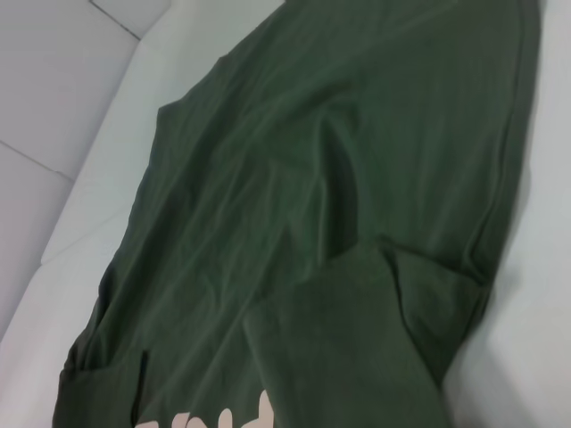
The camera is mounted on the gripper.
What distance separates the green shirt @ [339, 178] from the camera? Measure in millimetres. It's roughly 353 millimeters from the lens.
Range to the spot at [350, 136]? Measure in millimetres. It's about 370 millimeters away.
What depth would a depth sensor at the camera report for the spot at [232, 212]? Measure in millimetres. Somewhere near 454 millimeters.
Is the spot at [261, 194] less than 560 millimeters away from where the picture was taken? Yes
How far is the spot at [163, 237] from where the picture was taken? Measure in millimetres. Around 524 millimeters.
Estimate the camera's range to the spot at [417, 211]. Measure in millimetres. That's 286 millimeters.
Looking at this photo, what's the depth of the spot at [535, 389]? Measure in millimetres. The camera is 200 millimeters from the spot at [535, 389].
